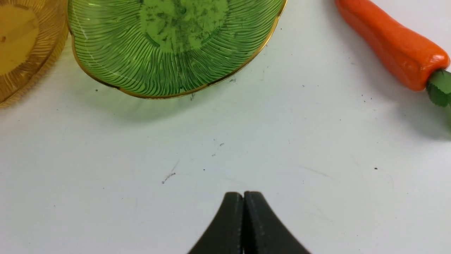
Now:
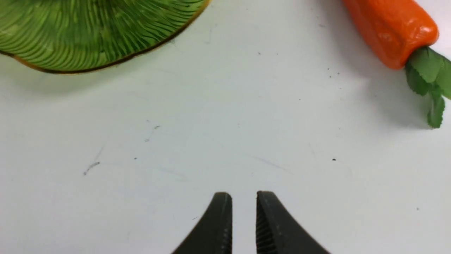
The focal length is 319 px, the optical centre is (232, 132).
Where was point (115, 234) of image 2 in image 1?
[182, 236]
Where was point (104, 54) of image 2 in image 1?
[183, 89]
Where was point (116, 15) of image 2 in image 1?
[191, 64]
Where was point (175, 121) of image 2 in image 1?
[235, 140]
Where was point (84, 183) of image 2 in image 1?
[159, 192]
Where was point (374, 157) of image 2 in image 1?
[410, 165]
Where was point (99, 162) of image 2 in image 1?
[175, 173]
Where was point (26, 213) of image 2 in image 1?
[109, 217]
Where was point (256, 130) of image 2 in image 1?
[303, 145]
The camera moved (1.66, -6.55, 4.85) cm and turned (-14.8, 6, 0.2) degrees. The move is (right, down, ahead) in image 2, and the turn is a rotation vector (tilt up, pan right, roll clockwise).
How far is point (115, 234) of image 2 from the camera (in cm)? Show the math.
Same point in image 1: (182, 236)
Lens distortion: small
With the camera's turn undone = (182, 236) rotated by (14.8, -6, -0.2) degrees = (150, 152)
Shift in y = 152 - 234 = -82 px
Pixels from centre = 152 - 132 = 20 px
Depth = (focal length * move down - pixels from centre * move ahead) / shift = (319 * (-6.55) - 20 * 4.85) / (-82) = (-2089.45 - 97) / (-82) = -2186.45 / (-82) = 26.7 cm
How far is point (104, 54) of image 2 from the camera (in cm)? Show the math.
Same point in image 1: (183, 89)
Lens distortion: small
With the camera's turn undone = (183, 89) rotated by (14.8, -6, -0.2) degrees = (143, -2)
Shift in y = -2 - 54 = -56 px
Pixels from centre = -2 - 132 = -134 px
Depth = (focal length * move down - pixels from centre * move ahead) / shift = (319 * (-6.55) - (-134) * 4.85) / (-56) = (-2089.45 - (-649.9)) / (-56) = -1439.55 / (-56) = 25.7 cm
